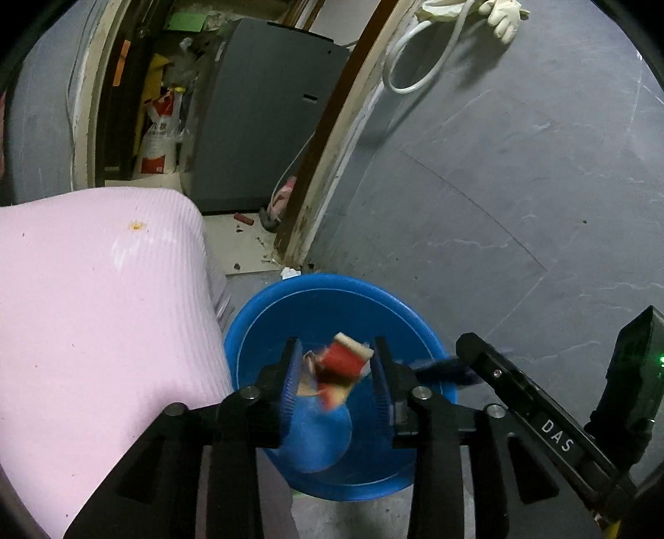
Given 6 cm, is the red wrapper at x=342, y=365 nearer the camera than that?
no
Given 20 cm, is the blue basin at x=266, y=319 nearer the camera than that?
no
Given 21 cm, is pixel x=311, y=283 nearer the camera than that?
no
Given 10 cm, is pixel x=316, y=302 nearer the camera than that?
no
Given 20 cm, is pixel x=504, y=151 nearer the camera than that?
no
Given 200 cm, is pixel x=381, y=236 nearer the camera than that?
yes
